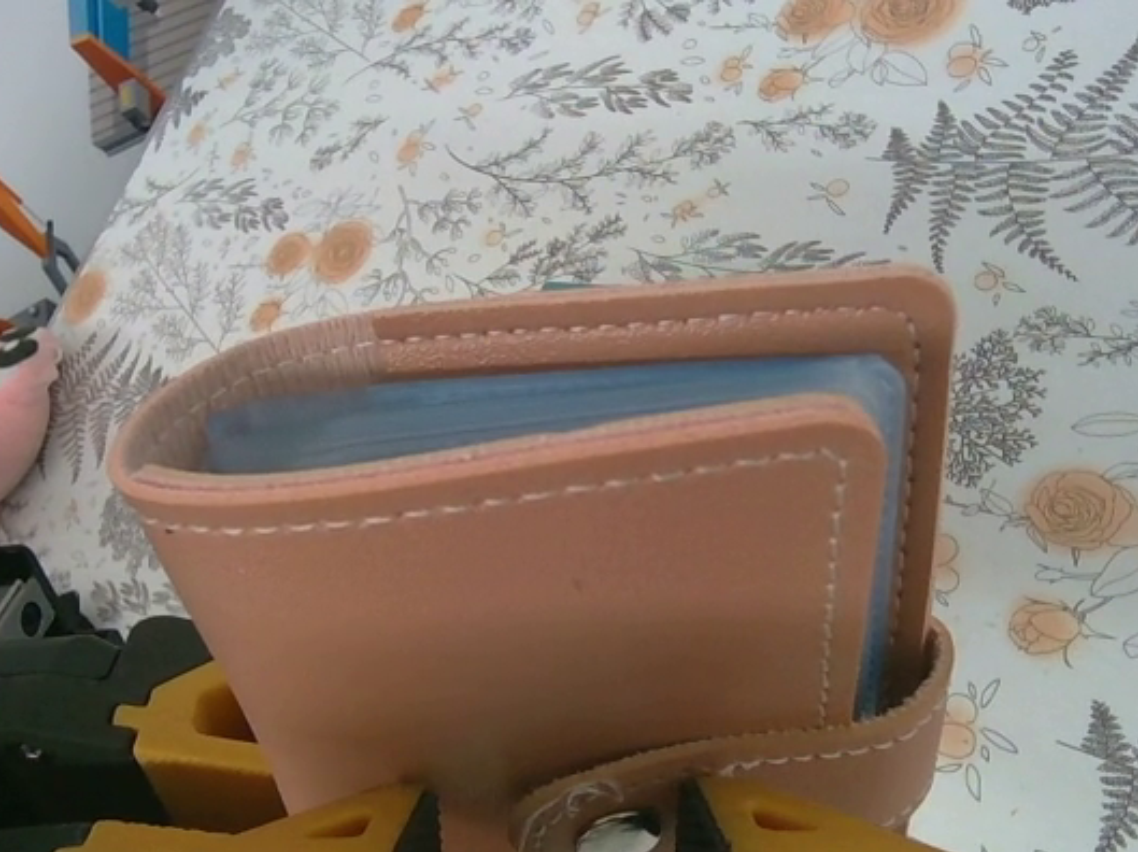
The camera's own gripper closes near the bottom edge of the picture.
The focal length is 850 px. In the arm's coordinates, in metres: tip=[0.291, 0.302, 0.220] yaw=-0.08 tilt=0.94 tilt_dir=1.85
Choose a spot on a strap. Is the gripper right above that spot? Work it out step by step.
Strap: at (769, 771)
Going straight down, the gripper lands at: (560, 823)
Error right in the picture ≈ 0.023 m
Error up in the picture ≈ 0.005 m
Picture right, in the arm's axes = (cos(yaw), sin(yaw)) = (cos(-0.08), sin(-0.08)) = (0.997, -0.080)
Picture up, in the arm's axes = (-sin(yaw), cos(yaw)) = (0.080, 0.997)
Move = error right * picture right + error up * picture up = 0.023 * (0.997, -0.080) + 0.005 * (0.080, 0.997) = (0.023, 0.003) m
Goal = tip + move = (0.291, 0.302) + (0.023, 0.003) = (0.314, 0.305) m
Length of the move = sqrt(0.023^2 + 0.003^2) = 0.023 m
Lined up (within 0.02 m)? 0.023 >= 0.02, so no
